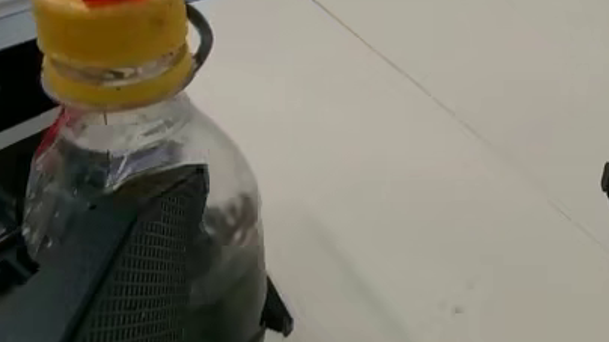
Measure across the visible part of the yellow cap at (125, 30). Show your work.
True size ≈ 2.7 cm
Opposite edges: (37, 43), (185, 22)
Size in the image = √((185 - 37)² + (43 - 22)²) = 149 px
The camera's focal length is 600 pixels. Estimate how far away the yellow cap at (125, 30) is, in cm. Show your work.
Depth = focal length · true size / size in the image = 600 · 2.7 / 149 = 10.9 cm
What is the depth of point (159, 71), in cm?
11.4
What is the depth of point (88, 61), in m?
0.107
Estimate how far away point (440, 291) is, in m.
0.318
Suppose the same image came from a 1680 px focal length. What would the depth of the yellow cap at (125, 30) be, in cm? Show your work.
Depth = focal length · true size / size in the image = 1680 · 2.7 / 149 = 30.4 cm
